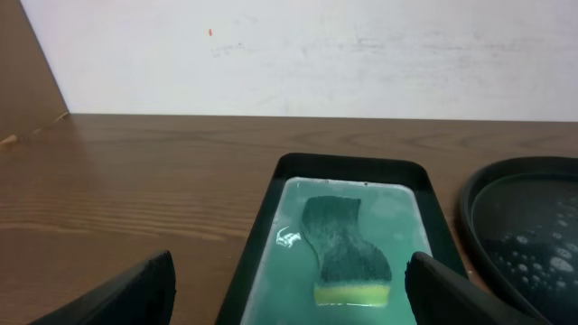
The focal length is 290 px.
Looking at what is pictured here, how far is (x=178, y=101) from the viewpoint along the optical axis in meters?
0.62

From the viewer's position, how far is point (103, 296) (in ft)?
0.21

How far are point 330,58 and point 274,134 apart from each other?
0.18m

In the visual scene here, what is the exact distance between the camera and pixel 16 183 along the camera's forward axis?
41.8 cm

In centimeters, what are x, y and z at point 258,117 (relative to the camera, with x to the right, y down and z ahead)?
(-7.0, -9.4, 61.2)

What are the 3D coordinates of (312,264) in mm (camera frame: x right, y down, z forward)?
(20, 100, 288)

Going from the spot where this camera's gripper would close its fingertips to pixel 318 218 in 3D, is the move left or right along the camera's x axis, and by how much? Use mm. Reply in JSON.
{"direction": "right", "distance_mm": 28}

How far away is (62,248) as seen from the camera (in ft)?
1.03

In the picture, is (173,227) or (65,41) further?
(65,41)

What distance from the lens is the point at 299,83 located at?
57.6 cm

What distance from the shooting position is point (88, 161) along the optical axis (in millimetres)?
470

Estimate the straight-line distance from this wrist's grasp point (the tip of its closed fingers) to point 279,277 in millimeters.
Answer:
195

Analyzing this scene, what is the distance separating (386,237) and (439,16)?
0.41 metres

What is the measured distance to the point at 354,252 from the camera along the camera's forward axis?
0.865 feet

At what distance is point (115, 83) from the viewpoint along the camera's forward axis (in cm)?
60.6

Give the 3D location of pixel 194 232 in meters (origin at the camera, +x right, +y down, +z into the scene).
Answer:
(-0.111, 0.079, 0.332)

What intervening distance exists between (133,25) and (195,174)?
1.096 ft

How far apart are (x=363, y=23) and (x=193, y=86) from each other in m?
0.35

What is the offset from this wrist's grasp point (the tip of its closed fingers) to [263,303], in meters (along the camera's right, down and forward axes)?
(-0.024, 0.088, 0.156)

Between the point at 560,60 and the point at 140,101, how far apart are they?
2.672 feet

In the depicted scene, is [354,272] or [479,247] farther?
[479,247]

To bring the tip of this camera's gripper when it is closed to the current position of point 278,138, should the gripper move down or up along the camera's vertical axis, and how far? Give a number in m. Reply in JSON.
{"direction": "up", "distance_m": 0.078}

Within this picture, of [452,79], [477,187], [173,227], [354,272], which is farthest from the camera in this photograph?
[452,79]

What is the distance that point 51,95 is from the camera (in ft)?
2.00

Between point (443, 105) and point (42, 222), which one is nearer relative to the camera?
point (42, 222)

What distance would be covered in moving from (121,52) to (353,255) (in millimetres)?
582

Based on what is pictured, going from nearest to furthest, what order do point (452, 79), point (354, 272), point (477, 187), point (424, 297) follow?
point (424, 297) → point (354, 272) → point (477, 187) → point (452, 79)
